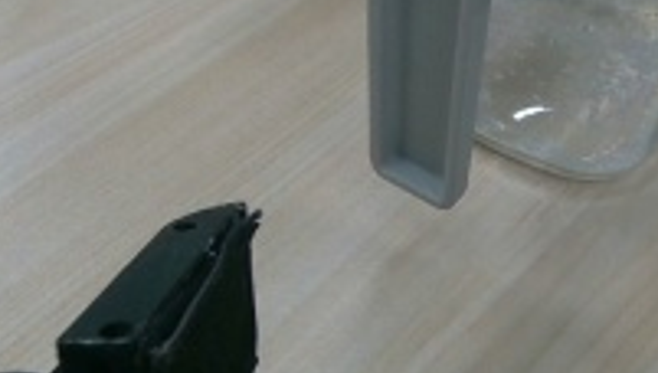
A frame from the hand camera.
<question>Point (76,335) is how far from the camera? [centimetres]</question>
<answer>7.3</answer>
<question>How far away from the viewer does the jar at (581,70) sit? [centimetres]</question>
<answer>16.0</answer>
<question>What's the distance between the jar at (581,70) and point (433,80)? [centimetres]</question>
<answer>5.0</answer>
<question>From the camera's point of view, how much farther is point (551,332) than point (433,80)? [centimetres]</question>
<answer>2.3</answer>
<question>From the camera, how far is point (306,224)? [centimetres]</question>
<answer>17.9</answer>
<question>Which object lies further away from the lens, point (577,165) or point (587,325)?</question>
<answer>point (577,165)</answer>
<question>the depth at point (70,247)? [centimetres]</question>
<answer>18.1</answer>
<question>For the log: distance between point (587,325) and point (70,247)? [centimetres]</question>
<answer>12.4</answer>
